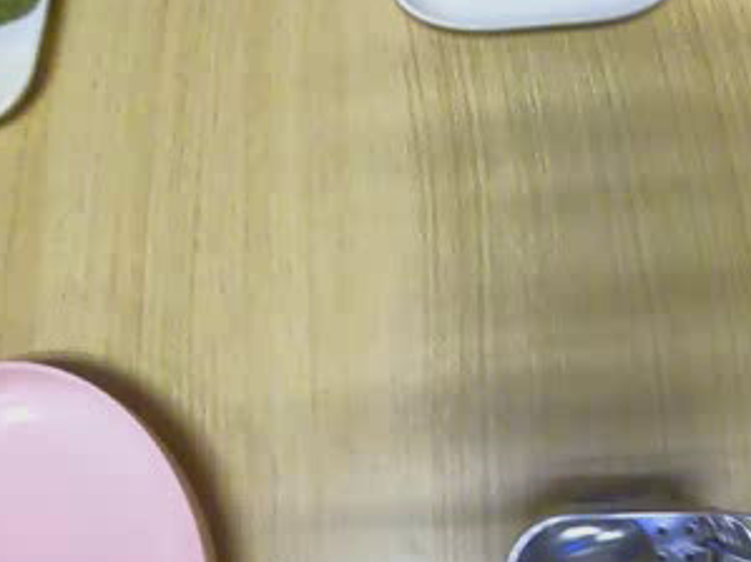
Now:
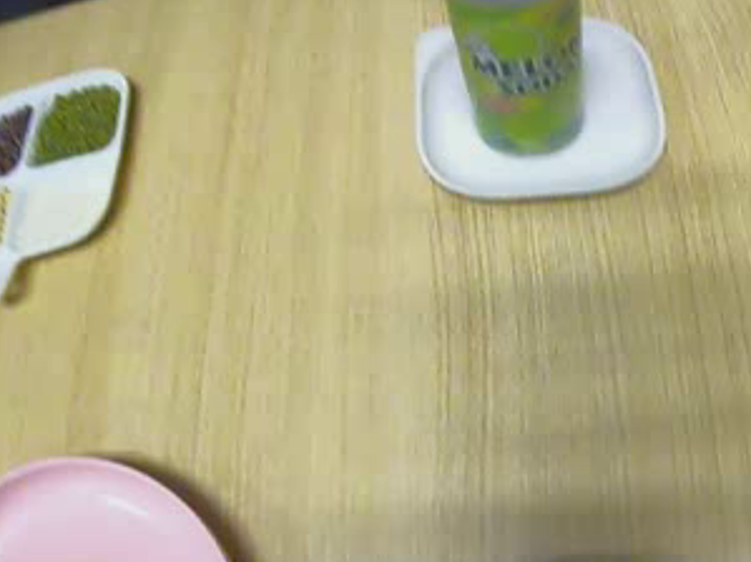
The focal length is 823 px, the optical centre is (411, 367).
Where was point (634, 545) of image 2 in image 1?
[667, 440]
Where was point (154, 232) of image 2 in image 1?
[85, 98]
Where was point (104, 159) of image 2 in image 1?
[28, 25]
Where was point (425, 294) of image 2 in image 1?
[403, 147]
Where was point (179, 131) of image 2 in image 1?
out of view
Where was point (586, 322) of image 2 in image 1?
[598, 172]
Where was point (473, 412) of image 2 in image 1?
[466, 283]
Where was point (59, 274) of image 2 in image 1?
out of view
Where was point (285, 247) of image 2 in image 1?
[234, 102]
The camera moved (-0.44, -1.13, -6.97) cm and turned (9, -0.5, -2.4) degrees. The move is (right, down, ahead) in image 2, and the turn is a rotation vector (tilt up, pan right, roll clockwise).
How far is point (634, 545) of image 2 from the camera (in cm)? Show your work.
In image 1: (667, 440)
Lens distortion: too large to triangulate
Depth: about 36.1 cm
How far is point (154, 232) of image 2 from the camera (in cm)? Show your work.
In image 1: (85, 98)
Lens distortion: too large to triangulate
Depth: about 48.5 cm
